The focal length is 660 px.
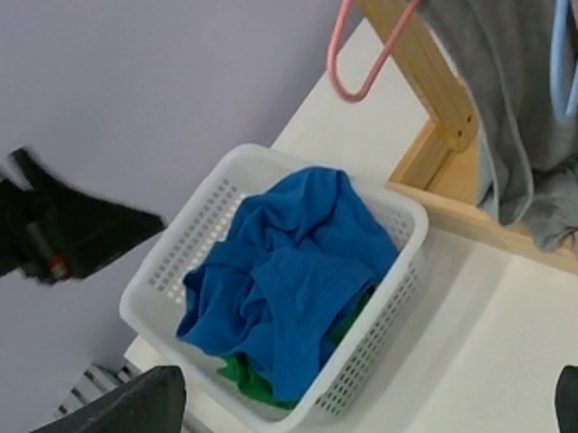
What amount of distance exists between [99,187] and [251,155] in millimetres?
216

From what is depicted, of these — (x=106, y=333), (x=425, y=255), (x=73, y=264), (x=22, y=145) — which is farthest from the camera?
(x=106, y=333)

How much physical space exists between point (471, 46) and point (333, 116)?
0.54 m

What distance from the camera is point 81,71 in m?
0.86

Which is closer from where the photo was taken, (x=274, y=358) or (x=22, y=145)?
(x=274, y=358)

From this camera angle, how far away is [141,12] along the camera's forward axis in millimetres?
892

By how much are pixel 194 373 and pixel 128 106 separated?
0.40 meters

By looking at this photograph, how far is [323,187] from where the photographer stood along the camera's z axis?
0.70m

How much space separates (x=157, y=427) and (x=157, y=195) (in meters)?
0.85

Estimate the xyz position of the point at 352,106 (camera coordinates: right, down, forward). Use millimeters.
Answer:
(91, -154, 948)

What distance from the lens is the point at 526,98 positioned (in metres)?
0.48

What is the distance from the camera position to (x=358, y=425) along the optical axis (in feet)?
2.14

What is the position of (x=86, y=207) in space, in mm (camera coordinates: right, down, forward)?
(-148, -5, 514)

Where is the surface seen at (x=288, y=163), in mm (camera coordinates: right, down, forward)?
(1, -60, 782)

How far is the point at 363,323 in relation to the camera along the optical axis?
1.925 feet

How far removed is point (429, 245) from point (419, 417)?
0.20 m

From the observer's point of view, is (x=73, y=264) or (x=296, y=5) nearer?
(x=73, y=264)

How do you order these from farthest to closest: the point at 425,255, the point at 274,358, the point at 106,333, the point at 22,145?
the point at 106,333 → the point at 22,145 → the point at 425,255 → the point at 274,358

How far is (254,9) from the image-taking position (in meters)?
0.99

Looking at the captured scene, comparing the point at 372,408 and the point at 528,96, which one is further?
the point at 372,408

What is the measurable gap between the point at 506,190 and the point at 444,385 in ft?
0.69

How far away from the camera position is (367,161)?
0.86 metres

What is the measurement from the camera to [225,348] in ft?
2.14
